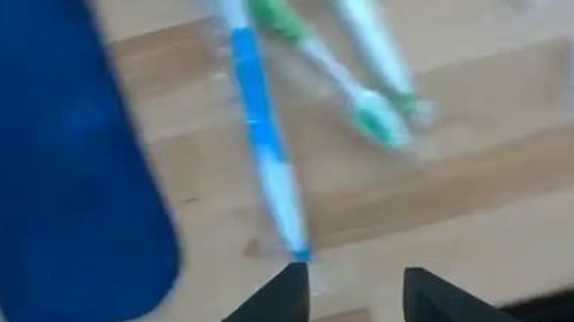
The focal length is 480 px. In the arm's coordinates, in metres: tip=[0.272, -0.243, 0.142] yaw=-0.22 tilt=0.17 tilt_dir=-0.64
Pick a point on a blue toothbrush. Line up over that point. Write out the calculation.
Blue toothbrush: pixel (258, 124)
Where the gripper would land: (290, 126)
Error right in the picture ≈ -0.015 m
Error up in the picture ≈ 0.005 m
Picture right, in the arm's axes = (cos(yaw), sin(yaw)) = (cos(-0.22), sin(-0.22)) = (0.976, -0.218)
Picture up, in the arm's axes = (-sin(yaw), cos(yaw)) = (0.218, 0.976)
Move = error right · picture right + error up · picture up = -0.015 · (0.976, -0.218) + 0.005 · (0.218, 0.976) = (-0.014, 0.008) m
New position = tip + move = (0.272, -0.243) + (-0.014, 0.008) = (0.258, -0.235) m
Distance to move = √((-0.014)² + 0.008²) = 0.016 m
Lined up already (within 0.02 m)? 0.016 < 0.02, so yes
